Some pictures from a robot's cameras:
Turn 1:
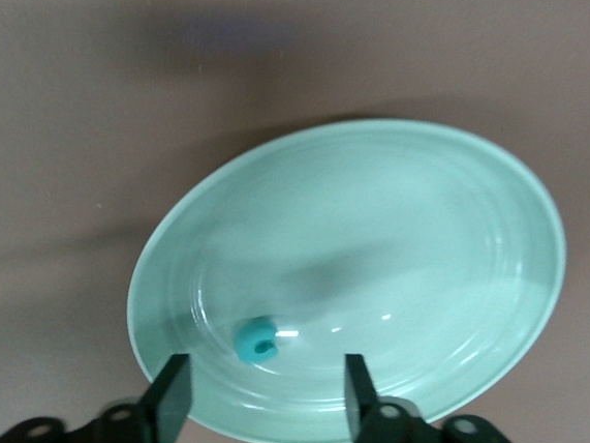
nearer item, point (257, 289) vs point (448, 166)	point (448, 166)
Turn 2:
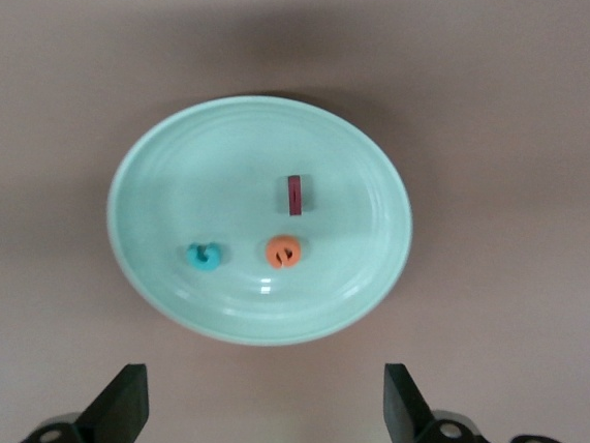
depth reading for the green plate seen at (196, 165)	0.256 m
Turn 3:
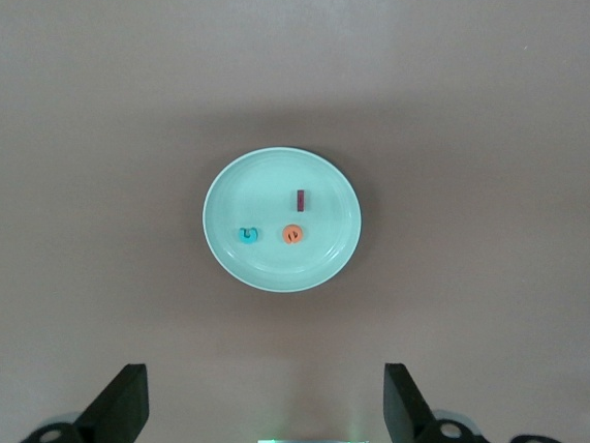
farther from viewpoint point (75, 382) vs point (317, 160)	point (75, 382)
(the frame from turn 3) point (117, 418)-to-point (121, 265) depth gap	0.435 m
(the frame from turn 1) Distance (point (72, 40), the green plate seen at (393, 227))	0.145 m
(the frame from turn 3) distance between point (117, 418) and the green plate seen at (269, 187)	0.396 m
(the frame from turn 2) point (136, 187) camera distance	0.253 m
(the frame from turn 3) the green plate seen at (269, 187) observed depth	0.504 m
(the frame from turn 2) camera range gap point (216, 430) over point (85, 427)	0.315 m
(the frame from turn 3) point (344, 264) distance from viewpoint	0.517 m
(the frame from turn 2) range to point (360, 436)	0.434 m
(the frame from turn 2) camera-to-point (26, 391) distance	0.390 m
